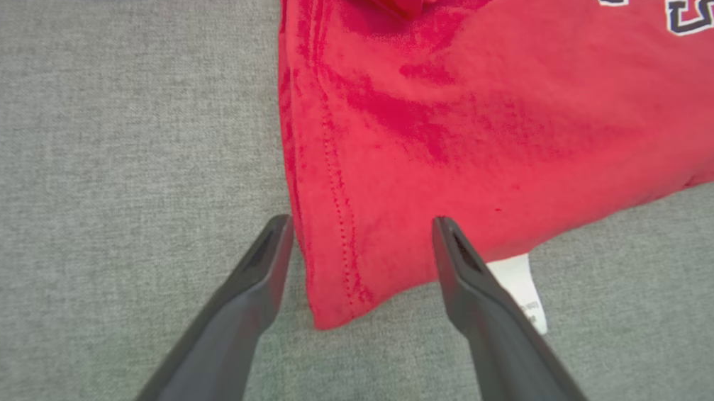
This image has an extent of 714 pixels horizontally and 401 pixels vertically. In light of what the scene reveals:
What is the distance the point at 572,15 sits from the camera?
159 millimetres

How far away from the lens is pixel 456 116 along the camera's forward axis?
5.39 inches

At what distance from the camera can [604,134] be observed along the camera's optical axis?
0.486 ft

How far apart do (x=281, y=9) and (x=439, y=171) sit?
0.321 feet

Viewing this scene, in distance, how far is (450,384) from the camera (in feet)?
0.384

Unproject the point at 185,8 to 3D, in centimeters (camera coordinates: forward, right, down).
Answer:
(14.7, -7.3, -8.3)

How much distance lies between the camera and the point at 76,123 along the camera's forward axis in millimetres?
121

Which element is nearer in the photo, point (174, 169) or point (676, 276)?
point (174, 169)

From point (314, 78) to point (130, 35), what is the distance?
0.254 ft

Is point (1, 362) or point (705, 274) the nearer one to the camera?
point (1, 362)

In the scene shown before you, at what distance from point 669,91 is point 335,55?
16.0 centimetres

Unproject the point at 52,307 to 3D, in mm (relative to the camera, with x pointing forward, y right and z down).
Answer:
(102, -95, 33)

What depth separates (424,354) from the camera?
118 mm

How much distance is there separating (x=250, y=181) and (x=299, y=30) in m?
0.067

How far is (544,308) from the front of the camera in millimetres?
131

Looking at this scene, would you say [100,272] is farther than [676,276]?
No

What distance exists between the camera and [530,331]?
67 mm
